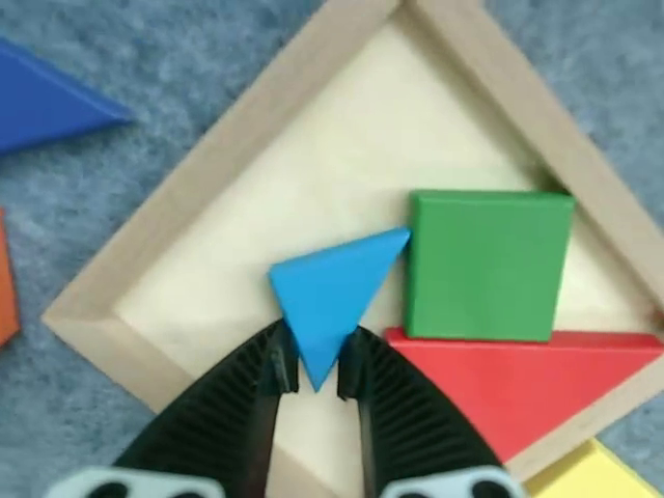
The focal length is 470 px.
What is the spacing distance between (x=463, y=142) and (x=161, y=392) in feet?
0.319

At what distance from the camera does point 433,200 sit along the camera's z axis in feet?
0.328

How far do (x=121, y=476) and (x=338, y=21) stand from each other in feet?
0.286

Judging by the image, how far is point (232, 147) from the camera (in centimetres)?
9.9

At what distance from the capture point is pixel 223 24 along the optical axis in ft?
0.323

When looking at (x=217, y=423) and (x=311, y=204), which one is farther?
(x=311, y=204)

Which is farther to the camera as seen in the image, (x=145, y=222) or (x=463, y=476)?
(x=145, y=222)

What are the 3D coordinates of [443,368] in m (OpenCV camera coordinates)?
(0.024, 0.029, 0.114)

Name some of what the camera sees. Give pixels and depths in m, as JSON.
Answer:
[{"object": "square wooden tray", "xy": [209, 180], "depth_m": 0.102}]

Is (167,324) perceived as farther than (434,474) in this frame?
Yes

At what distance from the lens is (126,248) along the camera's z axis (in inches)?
4.23

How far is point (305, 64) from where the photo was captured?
0.307 ft

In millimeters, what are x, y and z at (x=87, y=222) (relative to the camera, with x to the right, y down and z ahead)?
(-62, -7, 113)

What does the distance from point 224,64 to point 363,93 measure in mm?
31

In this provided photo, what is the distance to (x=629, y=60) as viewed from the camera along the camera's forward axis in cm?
9.9

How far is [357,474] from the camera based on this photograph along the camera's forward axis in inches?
5.35

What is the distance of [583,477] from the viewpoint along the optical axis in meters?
0.125

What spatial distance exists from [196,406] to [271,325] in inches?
1.16
